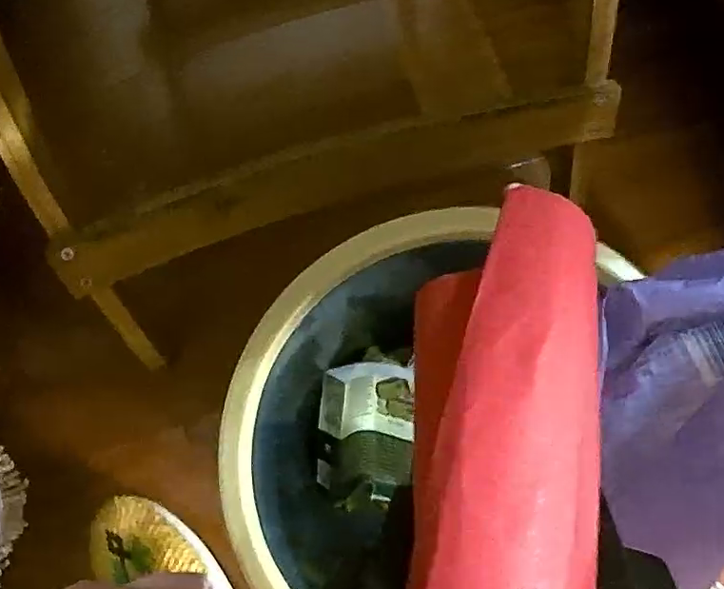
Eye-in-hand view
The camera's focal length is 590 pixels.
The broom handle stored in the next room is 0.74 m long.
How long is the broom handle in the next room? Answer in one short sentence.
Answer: The broom handle is 0.74 m long.
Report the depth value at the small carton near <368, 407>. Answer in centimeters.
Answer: 39.1 cm
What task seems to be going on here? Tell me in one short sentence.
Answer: Something seems to be getting put into, or taken out of, a round bin.
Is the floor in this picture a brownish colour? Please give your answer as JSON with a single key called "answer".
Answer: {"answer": "yes"}
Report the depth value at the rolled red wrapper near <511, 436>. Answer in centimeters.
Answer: 7.6 cm
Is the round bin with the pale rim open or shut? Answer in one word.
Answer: Open
